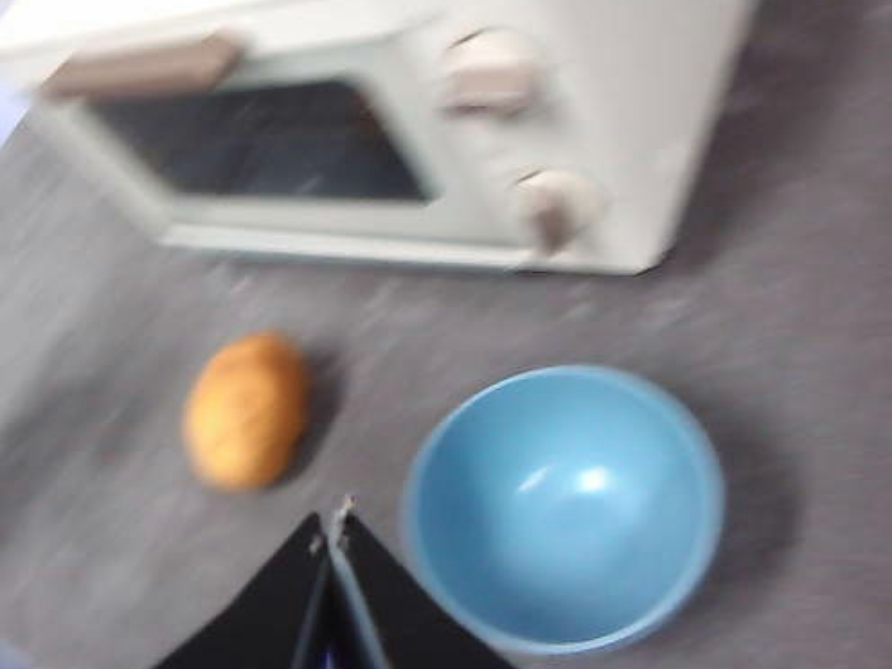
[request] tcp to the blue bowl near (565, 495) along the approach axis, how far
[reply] About 0.213 m
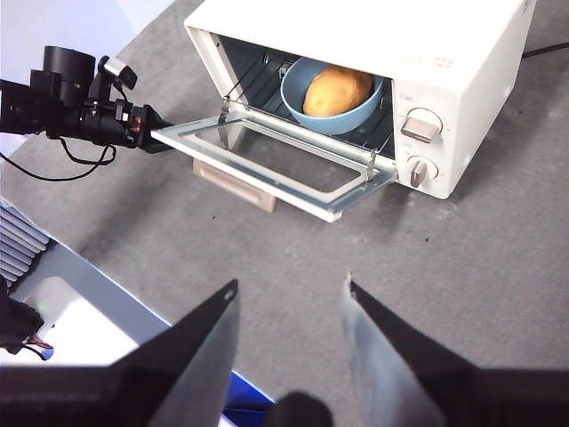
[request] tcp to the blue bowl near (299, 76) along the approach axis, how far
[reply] About 0.423 m
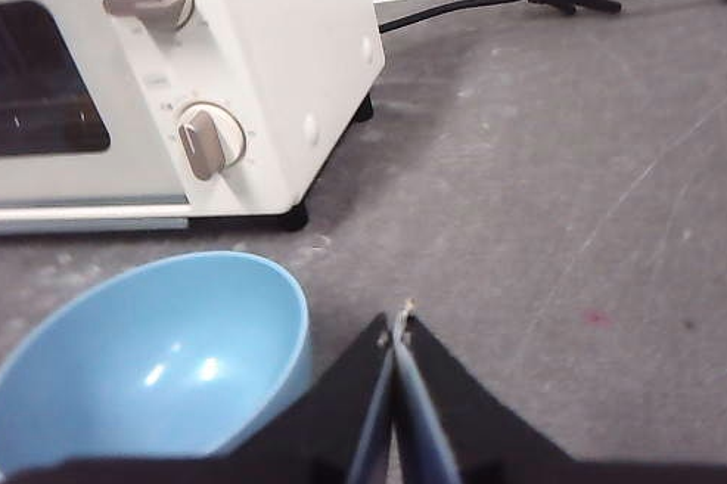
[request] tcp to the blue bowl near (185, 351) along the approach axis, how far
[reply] About 0.146 m
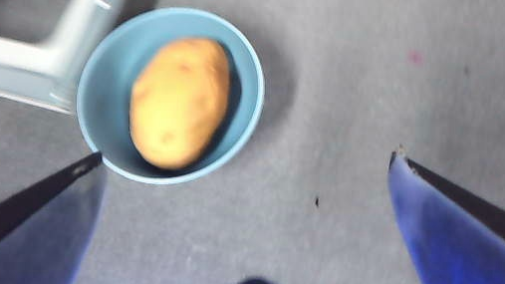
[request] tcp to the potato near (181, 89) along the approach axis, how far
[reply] About 0.150 m
